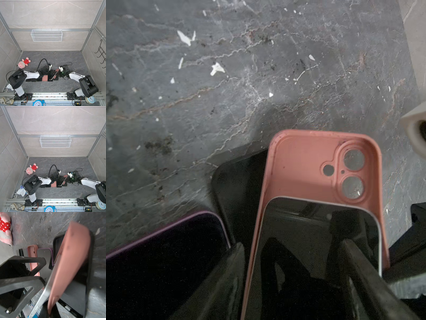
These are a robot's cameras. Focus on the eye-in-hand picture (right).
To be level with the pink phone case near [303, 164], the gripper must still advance 0.041m.
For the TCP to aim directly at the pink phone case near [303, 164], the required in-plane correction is 0.007m to the right and 0.028m up.
